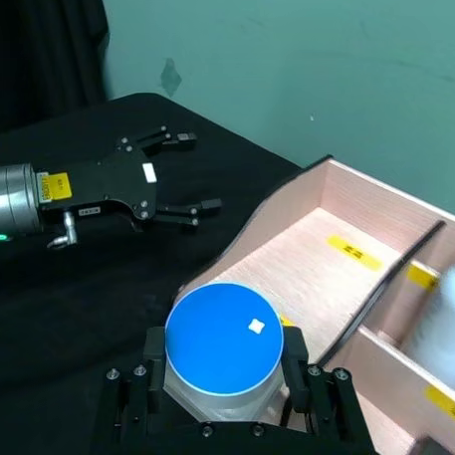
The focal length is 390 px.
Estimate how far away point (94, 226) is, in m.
0.500
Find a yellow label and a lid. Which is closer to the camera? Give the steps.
Yellow label: at (336, 241), depth ≈ 35.0 cm
Lid: at (223, 330), depth ≈ 15.7 cm
Comparison: 15.7 < 35.0
Closer: lid
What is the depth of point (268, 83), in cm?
59.0
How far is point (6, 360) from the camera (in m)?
0.355
